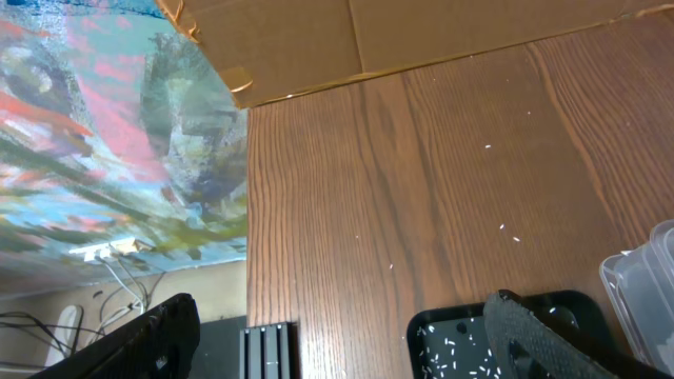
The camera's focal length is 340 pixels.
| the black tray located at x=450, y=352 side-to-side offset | Right 4.7 in |
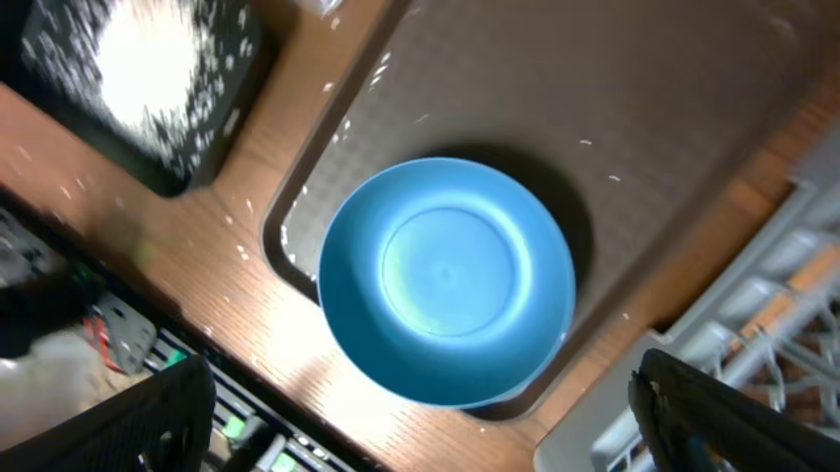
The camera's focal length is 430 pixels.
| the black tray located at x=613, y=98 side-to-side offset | Right 6.1 in |
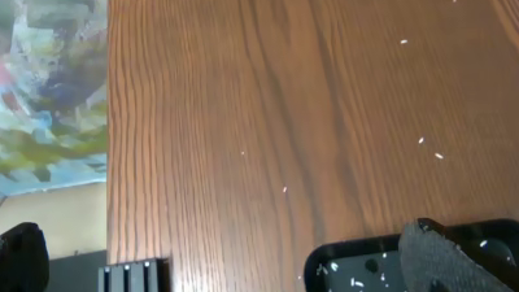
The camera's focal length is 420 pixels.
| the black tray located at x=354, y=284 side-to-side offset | Right 4.7 in |
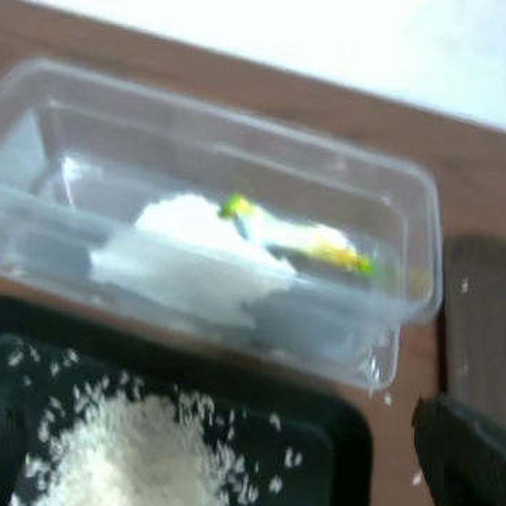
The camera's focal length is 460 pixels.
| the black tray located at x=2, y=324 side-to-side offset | Left 5.9 in |
